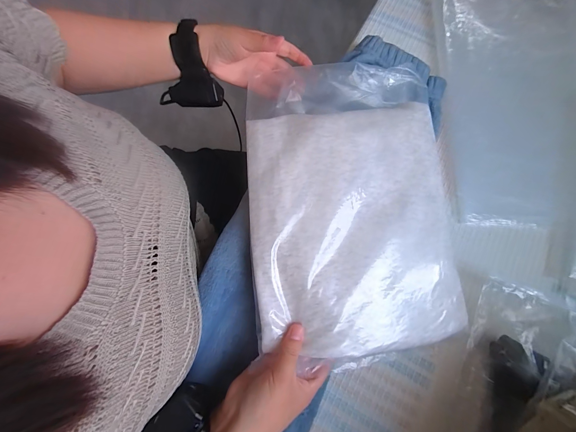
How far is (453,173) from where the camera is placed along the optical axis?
14.75 inches

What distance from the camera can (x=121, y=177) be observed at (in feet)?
0.665

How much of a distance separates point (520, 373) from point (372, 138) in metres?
0.311

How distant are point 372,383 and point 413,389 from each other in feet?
0.164

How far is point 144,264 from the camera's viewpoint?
0.206 meters

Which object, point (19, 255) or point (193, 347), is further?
point (193, 347)

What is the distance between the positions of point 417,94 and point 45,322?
439mm

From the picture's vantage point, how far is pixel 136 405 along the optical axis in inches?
7.26

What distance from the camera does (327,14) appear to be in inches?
68.61

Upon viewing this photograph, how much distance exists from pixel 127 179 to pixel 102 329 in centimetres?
11.3

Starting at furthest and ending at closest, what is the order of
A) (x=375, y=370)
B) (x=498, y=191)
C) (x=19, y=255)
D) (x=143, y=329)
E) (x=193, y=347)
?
(x=498, y=191) → (x=375, y=370) → (x=193, y=347) → (x=143, y=329) → (x=19, y=255)

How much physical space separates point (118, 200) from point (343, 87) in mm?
292

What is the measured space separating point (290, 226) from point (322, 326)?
0.111 metres

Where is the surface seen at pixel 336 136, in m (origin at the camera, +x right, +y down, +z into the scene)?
(0.058, -0.097, 0.306)

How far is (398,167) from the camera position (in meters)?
0.310

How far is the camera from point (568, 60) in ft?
1.332

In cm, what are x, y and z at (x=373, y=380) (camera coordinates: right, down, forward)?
(10.5, 20.2, 31.0)

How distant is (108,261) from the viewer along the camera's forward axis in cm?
18.0

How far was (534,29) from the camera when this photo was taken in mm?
416

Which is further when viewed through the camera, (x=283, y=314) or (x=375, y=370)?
(x=375, y=370)

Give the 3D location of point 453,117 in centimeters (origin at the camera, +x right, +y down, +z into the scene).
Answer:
(25.5, -15.1, 38.8)

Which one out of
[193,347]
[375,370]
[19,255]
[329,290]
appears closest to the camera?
[19,255]

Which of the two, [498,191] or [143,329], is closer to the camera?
[143,329]
